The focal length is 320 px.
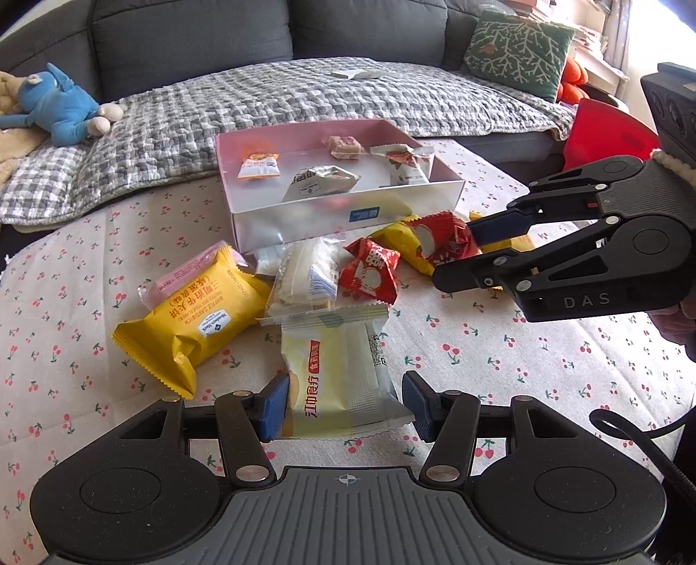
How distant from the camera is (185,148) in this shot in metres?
0.375

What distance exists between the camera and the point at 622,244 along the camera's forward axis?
9.8cm

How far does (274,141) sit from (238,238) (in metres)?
0.208

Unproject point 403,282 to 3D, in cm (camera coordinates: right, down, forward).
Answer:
(4.7, -1.6, 27.9)

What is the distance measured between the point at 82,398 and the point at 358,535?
0.847 feet

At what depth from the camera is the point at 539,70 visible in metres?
0.756

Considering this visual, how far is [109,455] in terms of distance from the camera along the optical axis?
0.055 meters

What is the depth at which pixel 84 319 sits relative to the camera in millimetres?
231

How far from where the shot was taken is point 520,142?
64.9 cm

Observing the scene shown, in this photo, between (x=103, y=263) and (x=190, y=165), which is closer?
(x=103, y=263)

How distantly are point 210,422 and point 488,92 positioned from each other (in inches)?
35.52

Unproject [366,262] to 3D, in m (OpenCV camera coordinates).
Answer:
(0.014, -0.030, 0.253)

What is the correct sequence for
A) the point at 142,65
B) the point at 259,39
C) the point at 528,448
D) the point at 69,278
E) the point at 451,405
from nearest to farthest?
the point at 528,448
the point at 451,405
the point at 69,278
the point at 142,65
the point at 259,39

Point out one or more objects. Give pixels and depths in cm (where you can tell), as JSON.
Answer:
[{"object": "checked blanket", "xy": [261, 100], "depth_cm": 43.2}, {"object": "big yellow packet", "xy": [192, 313], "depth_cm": 19.6}, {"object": "clear-wrapped white bar", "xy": [305, 278]}, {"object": "cream snack packet", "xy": [335, 370], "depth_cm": 14.1}]

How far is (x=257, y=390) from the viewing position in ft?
0.695

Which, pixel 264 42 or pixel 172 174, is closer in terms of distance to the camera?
pixel 172 174

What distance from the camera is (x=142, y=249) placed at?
0.296m

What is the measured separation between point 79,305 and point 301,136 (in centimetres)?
35.4
